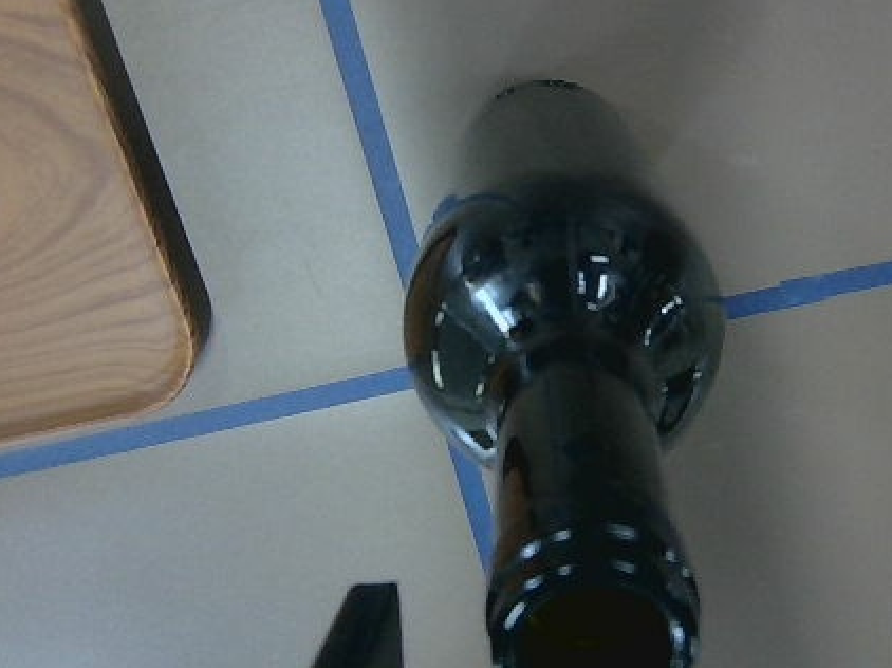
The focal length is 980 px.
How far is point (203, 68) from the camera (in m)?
0.344
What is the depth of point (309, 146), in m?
0.355
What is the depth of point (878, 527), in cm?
42.7
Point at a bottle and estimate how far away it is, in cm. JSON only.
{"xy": [563, 322], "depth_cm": 19.4}
